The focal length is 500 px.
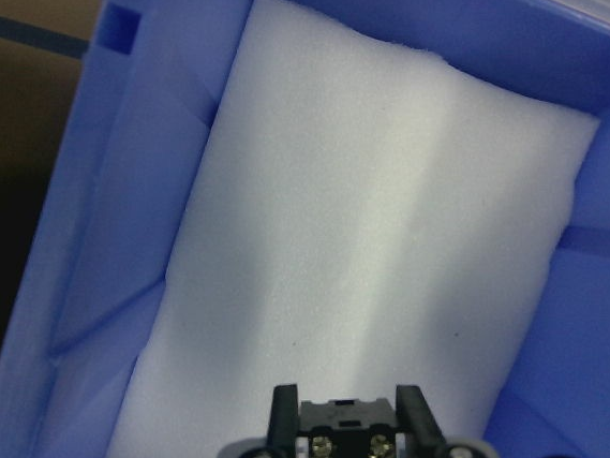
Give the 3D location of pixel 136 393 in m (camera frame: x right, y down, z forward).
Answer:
(-0.078, 0.076, 0.232)

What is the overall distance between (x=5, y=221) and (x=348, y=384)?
0.190 m

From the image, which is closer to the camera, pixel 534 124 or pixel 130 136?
pixel 130 136

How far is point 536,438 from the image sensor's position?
0.695 ft

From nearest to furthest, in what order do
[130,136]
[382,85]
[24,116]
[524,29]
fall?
[130,136]
[524,29]
[382,85]
[24,116]

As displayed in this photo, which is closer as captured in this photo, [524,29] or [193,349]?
[524,29]

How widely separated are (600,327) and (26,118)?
28.0 cm

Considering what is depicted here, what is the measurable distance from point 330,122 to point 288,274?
0.239 feet

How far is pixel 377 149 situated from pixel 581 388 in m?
0.132

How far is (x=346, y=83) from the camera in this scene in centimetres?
23.0

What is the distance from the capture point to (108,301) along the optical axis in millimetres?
156

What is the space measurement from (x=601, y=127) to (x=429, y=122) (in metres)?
0.081

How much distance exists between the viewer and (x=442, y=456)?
4.41 inches

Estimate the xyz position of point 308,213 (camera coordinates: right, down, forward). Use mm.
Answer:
(1, -7, 233)

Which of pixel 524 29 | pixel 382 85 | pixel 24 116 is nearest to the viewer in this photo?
pixel 524 29

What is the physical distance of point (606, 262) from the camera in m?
0.206

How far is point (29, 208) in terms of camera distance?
254 mm

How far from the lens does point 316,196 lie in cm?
23.3

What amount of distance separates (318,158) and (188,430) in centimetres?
14.2

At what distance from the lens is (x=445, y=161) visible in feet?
0.768

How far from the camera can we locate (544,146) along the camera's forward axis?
0.771 feet

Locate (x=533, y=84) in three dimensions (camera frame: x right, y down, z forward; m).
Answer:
(0.106, -0.067, 0.231)
